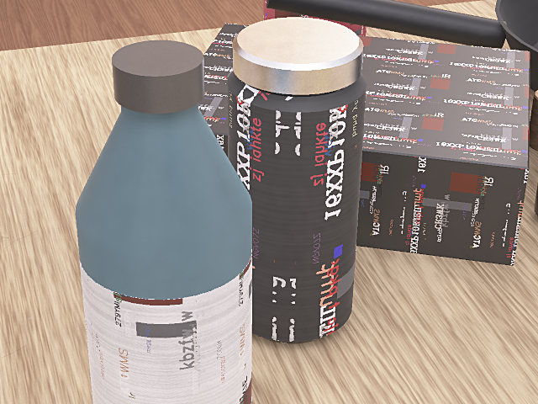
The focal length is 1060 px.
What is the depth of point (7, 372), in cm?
49.4
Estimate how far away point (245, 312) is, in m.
0.385
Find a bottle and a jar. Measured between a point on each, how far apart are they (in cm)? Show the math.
Bottle: pixel (166, 243), depth ≈ 34.8 cm
Jar: pixel (299, 169), depth ≈ 45.8 cm
Offset across the image ≈ 5.5 cm
Depth offset = 45.8 - 34.8 = 11.0 cm
Distance = √(offset across the image² + depth offset²) = √(5.5² + 11.0²) = 12.3 cm
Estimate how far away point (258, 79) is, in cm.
44.5
